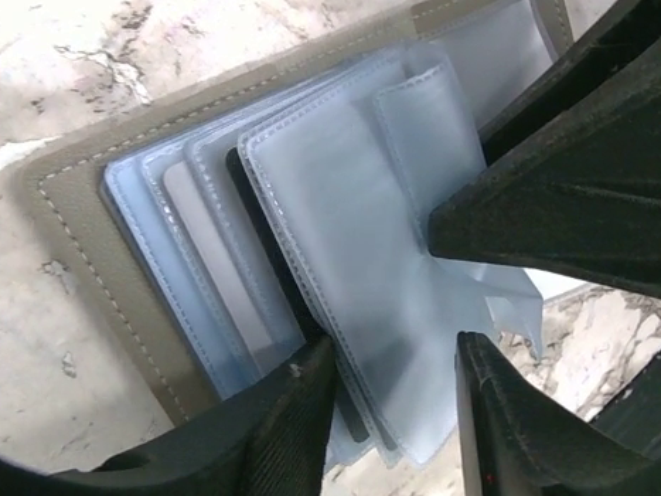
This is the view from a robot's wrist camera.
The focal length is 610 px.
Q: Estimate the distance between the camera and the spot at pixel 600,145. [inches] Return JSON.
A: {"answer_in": 5.0}
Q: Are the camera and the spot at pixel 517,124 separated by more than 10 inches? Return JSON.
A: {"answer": false}
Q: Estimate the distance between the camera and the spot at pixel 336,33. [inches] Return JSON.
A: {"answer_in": 6.2}
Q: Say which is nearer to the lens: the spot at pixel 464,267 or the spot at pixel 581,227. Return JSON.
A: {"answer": "spot at pixel 581,227"}
